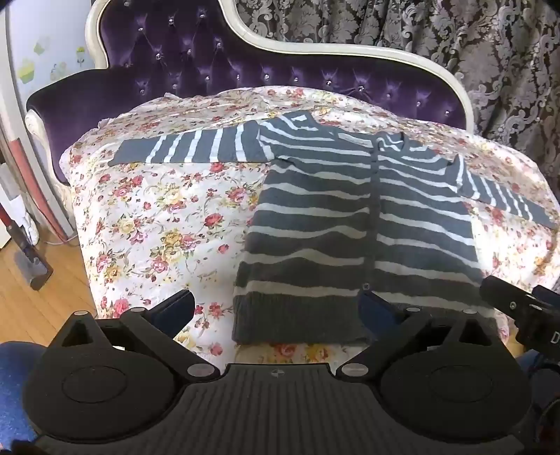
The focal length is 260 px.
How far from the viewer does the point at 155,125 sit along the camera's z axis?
1.701ft

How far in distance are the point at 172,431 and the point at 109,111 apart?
816mm

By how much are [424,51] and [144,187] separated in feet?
2.788

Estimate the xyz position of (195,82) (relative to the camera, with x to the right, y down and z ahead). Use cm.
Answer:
(-26.4, -49.2, 71.9)

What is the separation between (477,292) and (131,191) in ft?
1.684

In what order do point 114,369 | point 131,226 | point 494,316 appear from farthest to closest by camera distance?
1. point 131,226
2. point 494,316
3. point 114,369

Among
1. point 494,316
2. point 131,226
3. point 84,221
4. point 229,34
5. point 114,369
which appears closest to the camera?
point 114,369

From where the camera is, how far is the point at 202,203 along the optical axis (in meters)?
0.358

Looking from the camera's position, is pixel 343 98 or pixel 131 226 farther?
pixel 343 98

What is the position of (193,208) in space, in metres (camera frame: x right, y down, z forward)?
(-0.116, -0.035, 0.352)

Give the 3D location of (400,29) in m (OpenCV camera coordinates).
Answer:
(0.354, -0.583, 0.510)

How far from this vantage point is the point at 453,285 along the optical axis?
0.248 meters

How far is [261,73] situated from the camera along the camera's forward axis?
0.708 metres

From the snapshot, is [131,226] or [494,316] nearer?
[494,316]

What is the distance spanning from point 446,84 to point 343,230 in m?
0.707

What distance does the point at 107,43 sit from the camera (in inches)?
20.17

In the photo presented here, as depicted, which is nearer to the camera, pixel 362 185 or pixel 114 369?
pixel 114 369

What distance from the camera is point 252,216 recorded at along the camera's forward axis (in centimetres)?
33.5

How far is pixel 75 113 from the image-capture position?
1.581 feet

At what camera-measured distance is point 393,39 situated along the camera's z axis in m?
0.554

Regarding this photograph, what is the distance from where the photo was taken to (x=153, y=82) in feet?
2.200

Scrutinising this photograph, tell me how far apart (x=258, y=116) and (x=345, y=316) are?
0.452 m

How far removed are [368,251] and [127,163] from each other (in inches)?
17.07
